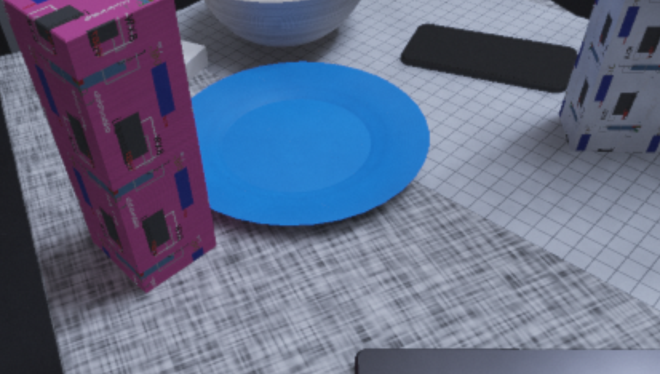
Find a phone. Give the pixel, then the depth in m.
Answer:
(491,58), 0.670 m

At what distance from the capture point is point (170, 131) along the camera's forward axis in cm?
39.7

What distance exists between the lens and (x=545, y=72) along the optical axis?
2.131ft

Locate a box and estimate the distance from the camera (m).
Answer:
(119,112), 0.361 m

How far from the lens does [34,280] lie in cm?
151.3

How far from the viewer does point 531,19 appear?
742 millimetres

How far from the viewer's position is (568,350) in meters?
0.409

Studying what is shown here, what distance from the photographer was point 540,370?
0.398 meters

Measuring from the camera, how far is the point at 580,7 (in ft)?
8.241

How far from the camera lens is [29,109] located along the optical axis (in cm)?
62.6

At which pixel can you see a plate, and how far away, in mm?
(307, 143), 577 mm
